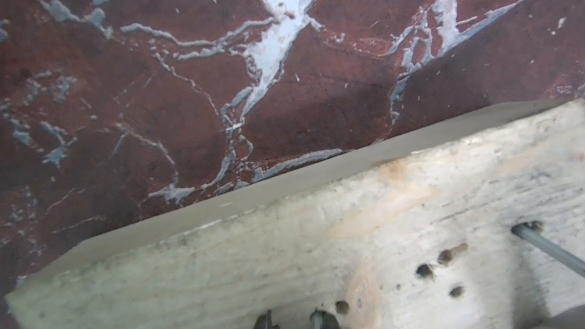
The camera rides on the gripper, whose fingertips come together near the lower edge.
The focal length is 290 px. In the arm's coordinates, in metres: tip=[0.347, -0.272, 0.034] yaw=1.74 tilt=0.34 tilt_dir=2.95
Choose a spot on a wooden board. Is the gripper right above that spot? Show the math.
Wooden board: pixel (156, 296)
Spot straight below the gripper: (295, 322)
Gap right in the image ~ -0.045 m
Gap up in the image ~ 0.012 m
Image right, in the arm's axes = (cos(yaw), sin(yaw)) = (cos(1.74), sin(1.74)) = (-0.168, 0.986)
Image up, in the arm's axes = (-sin(yaw), cos(yaw)) = (-0.986, -0.168)
Move = gap right * image right + gap up * image up = -0.045 * (-0.168, 0.986) + 0.012 * (-0.986, -0.168) = (-0.004, -0.046) m
Target = tip + move = (0.347, -0.272) + (-0.004, -0.046) = (0.343, -0.318) m
Length of the move = sqrt((-0.004)**2 + (-0.046)**2) = 0.046 m
Lined up (within 0.02 m)? 0.046 >= 0.02, so no
